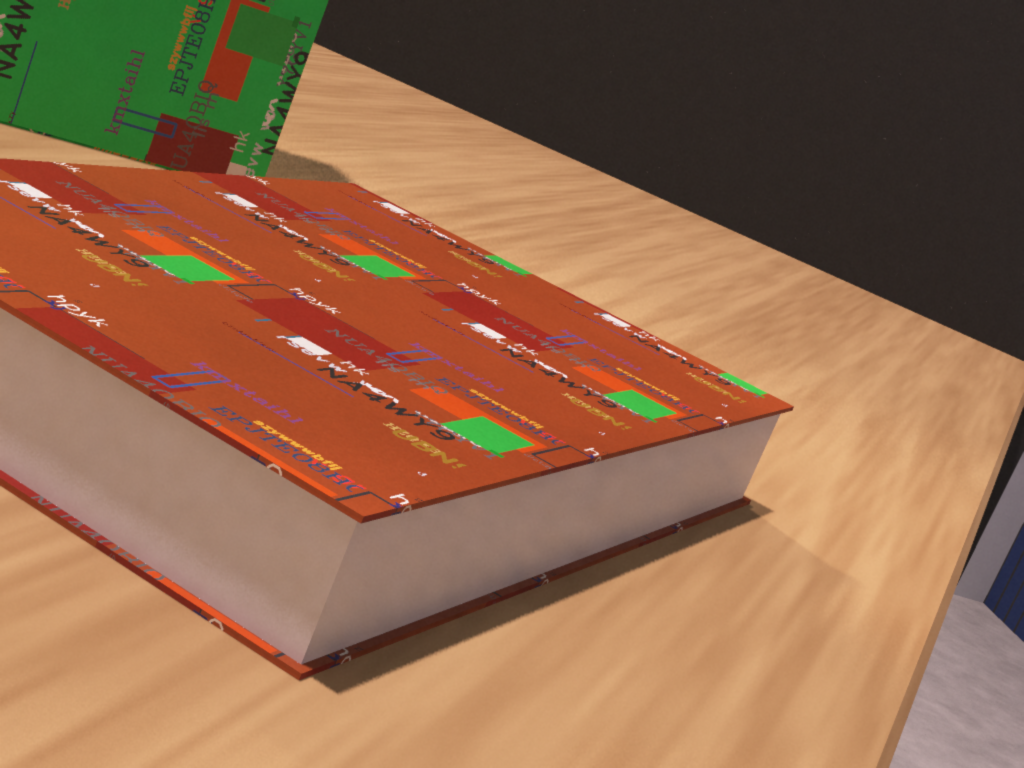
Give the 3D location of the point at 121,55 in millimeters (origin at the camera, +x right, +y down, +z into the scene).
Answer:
(-99, -83, 442)

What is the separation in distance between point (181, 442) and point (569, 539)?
8.2 centimetres

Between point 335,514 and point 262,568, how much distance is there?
0.53 inches

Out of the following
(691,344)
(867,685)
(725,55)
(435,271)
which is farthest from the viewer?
(725,55)

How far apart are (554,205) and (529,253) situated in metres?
0.114

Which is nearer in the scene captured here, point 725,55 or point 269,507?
point 269,507

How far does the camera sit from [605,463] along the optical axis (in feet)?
0.937

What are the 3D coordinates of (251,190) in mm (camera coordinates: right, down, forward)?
(-54, -40, 362)

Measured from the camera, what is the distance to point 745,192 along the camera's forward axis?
783 mm

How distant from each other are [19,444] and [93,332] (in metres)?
0.018

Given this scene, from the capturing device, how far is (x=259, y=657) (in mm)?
220

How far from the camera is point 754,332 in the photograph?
0.569 m

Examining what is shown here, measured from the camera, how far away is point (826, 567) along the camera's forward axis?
0.352m

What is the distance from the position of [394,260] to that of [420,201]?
20.9 centimetres

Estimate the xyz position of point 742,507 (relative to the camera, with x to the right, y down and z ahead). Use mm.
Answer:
(49, 26, 370)

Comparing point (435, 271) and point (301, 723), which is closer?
point (301, 723)

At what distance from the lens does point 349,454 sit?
23.2 cm

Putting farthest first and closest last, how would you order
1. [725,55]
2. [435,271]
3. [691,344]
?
1. [725,55]
2. [691,344]
3. [435,271]

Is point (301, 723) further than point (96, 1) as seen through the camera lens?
No

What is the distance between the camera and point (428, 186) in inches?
23.22

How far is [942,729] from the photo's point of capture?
306.5cm

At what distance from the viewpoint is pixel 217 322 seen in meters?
0.265

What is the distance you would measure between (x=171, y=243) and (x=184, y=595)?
0.089m
